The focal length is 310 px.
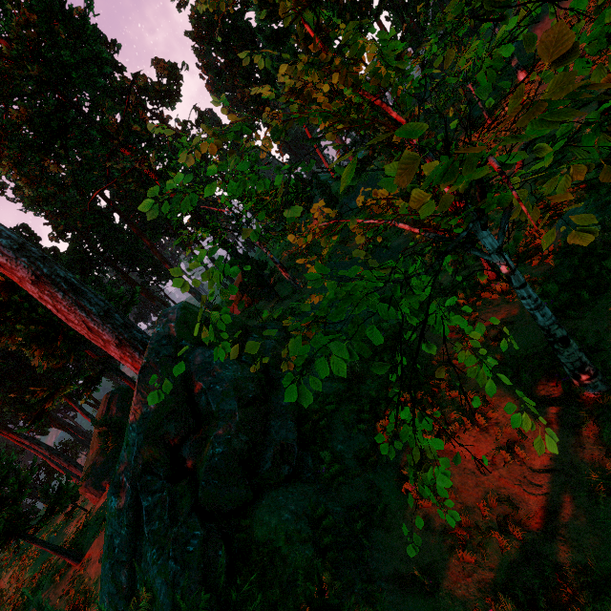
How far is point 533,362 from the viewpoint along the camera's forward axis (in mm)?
6109

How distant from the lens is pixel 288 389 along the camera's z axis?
8.20 feet

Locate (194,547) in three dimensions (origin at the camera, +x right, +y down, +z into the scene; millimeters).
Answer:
(-2209, 4806, 6066)

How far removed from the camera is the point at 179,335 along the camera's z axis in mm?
9875

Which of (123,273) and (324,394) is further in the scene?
(123,273)

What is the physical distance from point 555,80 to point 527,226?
11526 millimetres

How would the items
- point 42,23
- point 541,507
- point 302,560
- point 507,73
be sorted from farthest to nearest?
point 507,73 → point 42,23 → point 302,560 → point 541,507

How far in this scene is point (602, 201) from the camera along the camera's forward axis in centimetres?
759

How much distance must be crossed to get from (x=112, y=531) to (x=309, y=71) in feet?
34.1

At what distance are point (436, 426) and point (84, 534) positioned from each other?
18.2 metres

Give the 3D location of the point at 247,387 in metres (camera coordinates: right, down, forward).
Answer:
(-1.59, 2.25, 8.43)

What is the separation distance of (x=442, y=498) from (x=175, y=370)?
234 inches

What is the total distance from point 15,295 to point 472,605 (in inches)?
737

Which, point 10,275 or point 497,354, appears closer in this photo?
point 497,354

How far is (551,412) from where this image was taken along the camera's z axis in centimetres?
540

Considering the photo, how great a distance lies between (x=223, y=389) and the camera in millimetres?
8188

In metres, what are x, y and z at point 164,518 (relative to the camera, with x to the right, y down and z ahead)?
(-3.10, 4.70, 6.73)

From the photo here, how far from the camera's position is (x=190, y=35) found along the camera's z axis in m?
33.0

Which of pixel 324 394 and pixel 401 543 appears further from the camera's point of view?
pixel 324 394

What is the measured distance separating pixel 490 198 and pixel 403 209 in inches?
45.4

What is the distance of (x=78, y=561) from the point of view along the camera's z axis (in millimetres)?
13914

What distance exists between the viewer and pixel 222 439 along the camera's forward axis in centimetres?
730

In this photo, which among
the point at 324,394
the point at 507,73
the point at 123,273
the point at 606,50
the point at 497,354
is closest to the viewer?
the point at 497,354
